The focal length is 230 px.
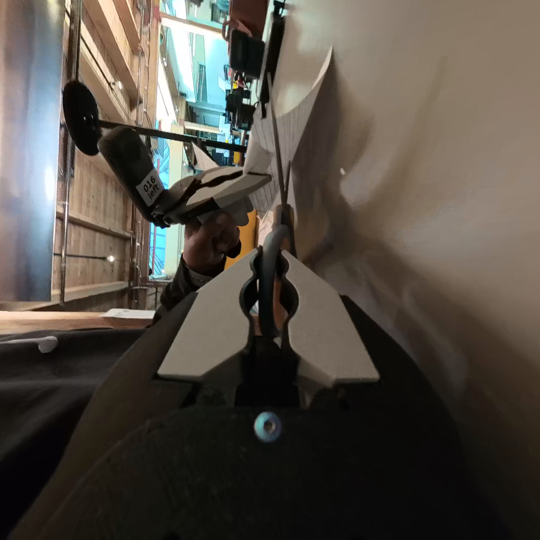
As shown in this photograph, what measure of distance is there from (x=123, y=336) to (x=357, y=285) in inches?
11.86

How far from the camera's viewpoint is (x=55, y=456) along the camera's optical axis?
0.172 meters

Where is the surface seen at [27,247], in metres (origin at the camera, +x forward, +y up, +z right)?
(1.842, 0.182, -1.970)

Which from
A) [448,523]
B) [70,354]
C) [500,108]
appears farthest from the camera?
[70,354]

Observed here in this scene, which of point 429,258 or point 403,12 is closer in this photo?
point 429,258

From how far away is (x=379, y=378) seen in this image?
0.064 meters

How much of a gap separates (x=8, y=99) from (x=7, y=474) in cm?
290.4

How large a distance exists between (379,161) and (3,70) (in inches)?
122.01

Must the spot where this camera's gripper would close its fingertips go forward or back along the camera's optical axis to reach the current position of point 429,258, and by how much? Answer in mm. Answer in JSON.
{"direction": "back", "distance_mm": 46}

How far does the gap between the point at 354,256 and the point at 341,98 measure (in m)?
0.140

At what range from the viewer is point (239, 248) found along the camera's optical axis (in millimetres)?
353

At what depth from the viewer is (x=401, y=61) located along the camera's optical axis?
0.130 m

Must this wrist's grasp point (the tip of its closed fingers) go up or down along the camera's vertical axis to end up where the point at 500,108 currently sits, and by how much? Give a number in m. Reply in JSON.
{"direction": "up", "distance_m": 0.044}

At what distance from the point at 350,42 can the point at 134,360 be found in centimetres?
26.4

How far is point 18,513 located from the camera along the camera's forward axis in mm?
149

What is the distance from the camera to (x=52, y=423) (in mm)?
182

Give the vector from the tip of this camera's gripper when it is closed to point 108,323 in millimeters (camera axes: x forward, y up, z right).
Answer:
(1625, -430, -1266)

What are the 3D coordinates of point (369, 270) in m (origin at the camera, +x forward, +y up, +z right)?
(0.147, -0.001, 0.065)

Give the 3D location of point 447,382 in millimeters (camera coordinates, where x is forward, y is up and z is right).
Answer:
(95, -47, 74)

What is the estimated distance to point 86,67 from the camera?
370.7 centimetres

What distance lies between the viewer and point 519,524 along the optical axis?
0.233 ft

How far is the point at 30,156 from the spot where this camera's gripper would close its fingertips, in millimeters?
2726

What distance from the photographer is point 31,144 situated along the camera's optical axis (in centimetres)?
183.9

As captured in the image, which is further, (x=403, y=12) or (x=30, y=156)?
(x=30, y=156)

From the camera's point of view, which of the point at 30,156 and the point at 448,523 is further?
the point at 30,156

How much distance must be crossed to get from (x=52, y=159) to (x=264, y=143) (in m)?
2.588

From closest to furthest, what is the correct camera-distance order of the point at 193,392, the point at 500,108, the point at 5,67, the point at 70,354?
the point at 193,392, the point at 500,108, the point at 70,354, the point at 5,67
